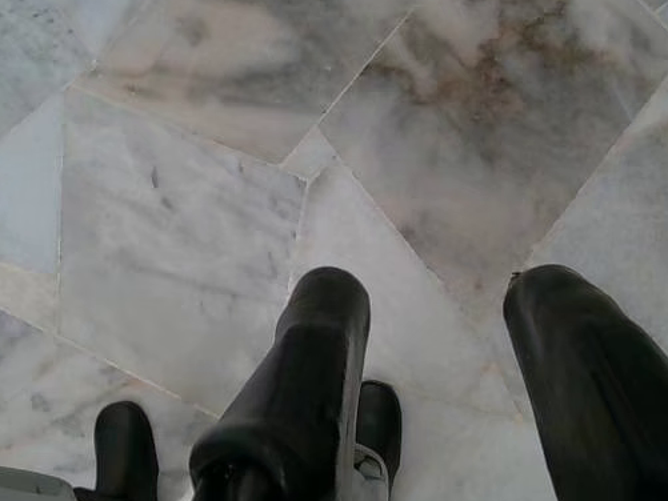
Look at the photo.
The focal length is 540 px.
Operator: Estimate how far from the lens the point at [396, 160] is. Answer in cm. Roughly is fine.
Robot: 68 centimetres
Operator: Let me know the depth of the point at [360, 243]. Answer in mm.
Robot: 669 millimetres
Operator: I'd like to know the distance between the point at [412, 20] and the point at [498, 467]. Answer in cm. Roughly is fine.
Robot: 57 centimetres
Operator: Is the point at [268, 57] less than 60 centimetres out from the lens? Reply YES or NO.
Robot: NO
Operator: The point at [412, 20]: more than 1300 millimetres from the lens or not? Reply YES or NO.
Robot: NO
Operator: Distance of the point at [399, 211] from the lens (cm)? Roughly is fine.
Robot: 67 centimetres
